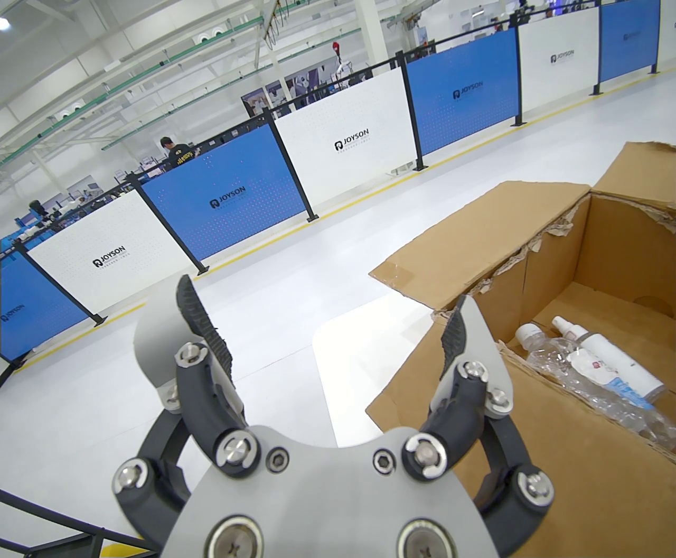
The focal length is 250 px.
What's nearer the camera in this picture, pixel column 297, row 376 or pixel column 603, row 351?
=> pixel column 603, row 351
From the camera, how far is pixel column 200, row 214?
=> 2.63 m
2 m — is pixel column 271, row 229 closer than that to the camera? True or false?
=> false
How far from the camera would you say pixel column 424, row 171 is?
=> 2.82 m
From where this photo was taken, how far away is pixel column 293, row 23?
=> 6.98 m
Give me the range from the camera to pixel column 85, row 452.
=> 1.45 m
Work out how far pixel column 85, row 452 is from pixel column 271, row 229.
=> 2.40 m
Not the pixel distance, the real one: how far is pixel column 200, row 214 from pixel column 424, row 171?
=> 2.50 m
